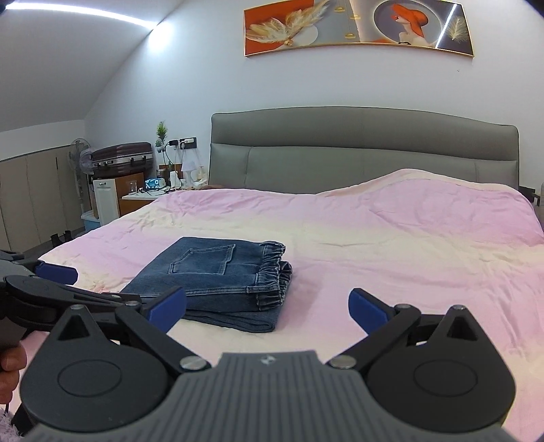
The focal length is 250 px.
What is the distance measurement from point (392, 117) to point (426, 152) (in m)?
0.252

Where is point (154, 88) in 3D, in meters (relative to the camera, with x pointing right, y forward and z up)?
(-0.979, 1.739, 1.196)

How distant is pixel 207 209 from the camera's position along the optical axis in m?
0.951

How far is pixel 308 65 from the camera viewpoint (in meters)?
1.272

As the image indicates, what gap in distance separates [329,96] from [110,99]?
2.201 m

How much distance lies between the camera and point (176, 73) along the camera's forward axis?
1.621 meters

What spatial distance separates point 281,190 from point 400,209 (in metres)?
0.639

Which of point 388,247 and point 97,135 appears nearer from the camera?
point 388,247

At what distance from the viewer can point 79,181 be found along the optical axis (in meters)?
2.229

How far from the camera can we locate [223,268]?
47.5 cm

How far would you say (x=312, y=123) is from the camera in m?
1.264

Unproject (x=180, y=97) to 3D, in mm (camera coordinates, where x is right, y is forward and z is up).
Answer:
(-691, 1672, 1017)

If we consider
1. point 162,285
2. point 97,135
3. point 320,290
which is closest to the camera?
point 162,285

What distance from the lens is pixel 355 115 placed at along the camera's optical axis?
1173 mm

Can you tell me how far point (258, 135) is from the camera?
55.00 inches

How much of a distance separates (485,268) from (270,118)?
1291 mm

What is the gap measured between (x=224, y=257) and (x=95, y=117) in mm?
2824

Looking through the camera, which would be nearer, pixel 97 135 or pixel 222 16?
pixel 222 16

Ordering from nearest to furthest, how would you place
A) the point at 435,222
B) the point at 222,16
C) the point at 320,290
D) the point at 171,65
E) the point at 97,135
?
the point at 320,290 → the point at 435,222 → the point at 222,16 → the point at 171,65 → the point at 97,135

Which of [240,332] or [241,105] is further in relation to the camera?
[241,105]

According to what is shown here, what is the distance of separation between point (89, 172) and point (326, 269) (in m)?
2.445

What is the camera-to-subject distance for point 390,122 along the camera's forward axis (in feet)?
3.617

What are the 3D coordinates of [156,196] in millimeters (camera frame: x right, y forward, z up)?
(-739, 1517, 213)
